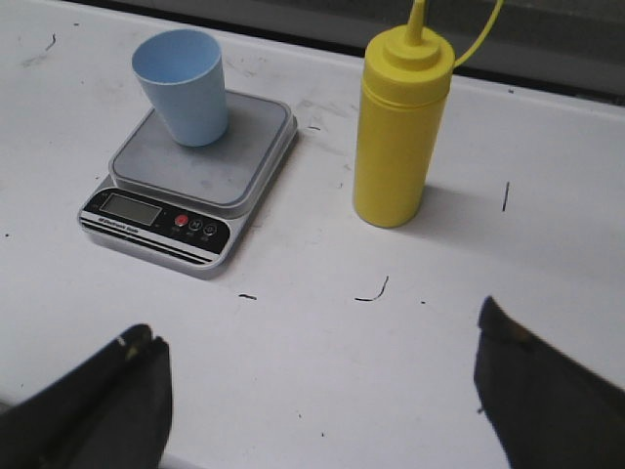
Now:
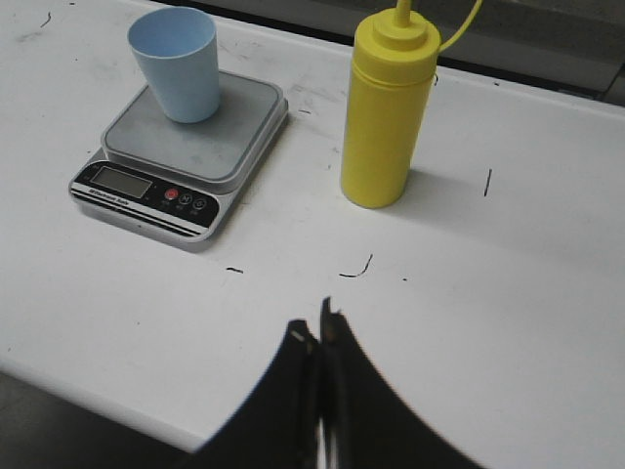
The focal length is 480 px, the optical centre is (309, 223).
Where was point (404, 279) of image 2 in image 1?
[422, 302]
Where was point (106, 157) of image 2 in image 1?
[115, 184]
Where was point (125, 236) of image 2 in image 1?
[135, 265]
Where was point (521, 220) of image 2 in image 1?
[543, 235]
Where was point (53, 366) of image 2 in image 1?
hidden
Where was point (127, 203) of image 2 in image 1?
[137, 231]
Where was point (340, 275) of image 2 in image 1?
[355, 299]
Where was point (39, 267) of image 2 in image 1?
[50, 299]
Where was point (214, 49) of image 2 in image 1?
[220, 72]
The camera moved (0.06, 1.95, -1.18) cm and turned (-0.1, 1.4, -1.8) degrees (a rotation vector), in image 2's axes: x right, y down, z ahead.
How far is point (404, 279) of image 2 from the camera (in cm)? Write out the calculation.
Match in image 1: (422, 302)
Lens distortion: small
Without the rotation = (422, 302) rotated by (0.1, -1.4, 1.8) degrees = (407, 304)
Disparity in y = 304 - 279 = 25 px
Pixels from centre = 304 - 223 = 81 px
Depth = (focal length * move down - pixels from centre * move ahead) / disparity = (480 * 1.95 - 81 * (-1.18)) / 25 = (936 - (-95.58)) / 25 = 1031.58 / 25 = 41.3 cm
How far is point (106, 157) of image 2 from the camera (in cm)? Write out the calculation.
Match in image 1: (115, 184)
Lens distortion: small
Without the rotation = (115, 184) rotated by (0.1, -1.4, 1.8) degrees = (103, 176)
Disparity in y = 176 - 157 = 19 px
Pixels from centre = 176 - 223 = -47 px
Depth = (focal length * move down - pixels from centre * move ahead) / disparity = (480 * 1.95 - (-47) * (-1.18)) / 19 = (936 - 55.46) / 19 = 880.54 / 19 = 46.3 cm
